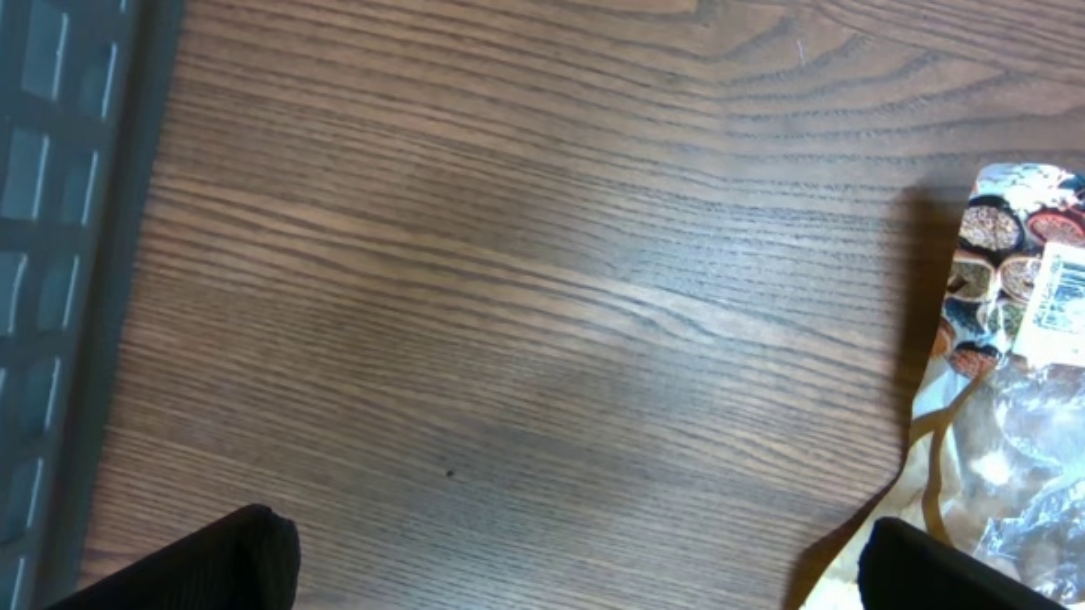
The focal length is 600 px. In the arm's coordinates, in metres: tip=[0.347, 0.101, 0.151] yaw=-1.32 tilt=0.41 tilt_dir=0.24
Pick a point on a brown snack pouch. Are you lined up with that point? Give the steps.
Brown snack pouch: pixel (1021, 405)
Spot straight below the gripper: (569, 395)
Offset right in the picture ≈ 0.172 m
Offset up in the picture ≈ 0.002 m
Picture right, in the arm's axes = (cos(yaw), sin(yaw)) = (cos(-1.32), sin(-1.32)) = (0.248, -0.969)
Picture up, in the arm's axes = (-sin(yaw), cos(yaw)) = (0.969, 0.248)
Move = offset right × picture right + offset up × picture up = 0.172 × (0.248, -0.969) + 0.002 × (0.969, 0.248) = (0.045, -0.166) m
Goal = tip + move = (0.347, 0.101) + (0.045, -0.166) = (0.392, -0.065) m
Length of the move = √(0.045² + (-0.166)²) = 0.172 m
Lined up (within 0.02 m)? 0.172 ≥ 0.02, so no
